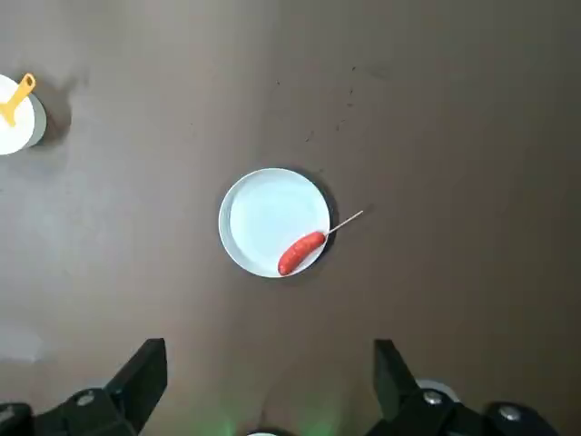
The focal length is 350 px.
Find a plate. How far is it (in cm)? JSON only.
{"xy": [263, 213], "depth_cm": 58.7}
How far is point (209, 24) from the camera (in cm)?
54.4
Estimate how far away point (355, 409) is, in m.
0.649
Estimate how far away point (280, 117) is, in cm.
56.6
